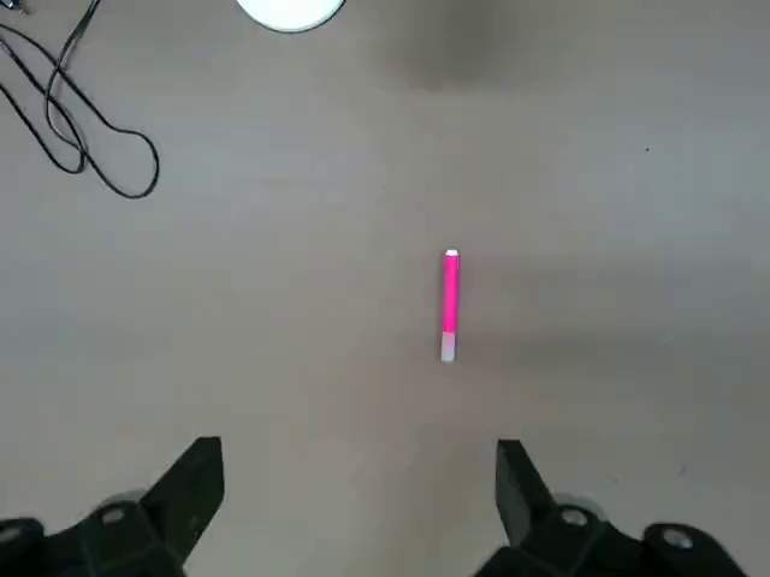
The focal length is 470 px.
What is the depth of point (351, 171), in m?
0.535
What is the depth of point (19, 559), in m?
0.088
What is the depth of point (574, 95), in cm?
51.3
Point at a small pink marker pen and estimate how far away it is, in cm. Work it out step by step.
Position in the image: (450, 257)
Edge pixels: (449, 362), (452, 249)
Apparent size = sqrt((452 - 449)^2 + (362 - 249)^2) = 113 px
Real size: about 13.4 cm
Depth = focal length * real size / apparent size = 470 * 13.4 / 113 = 55.7 cm
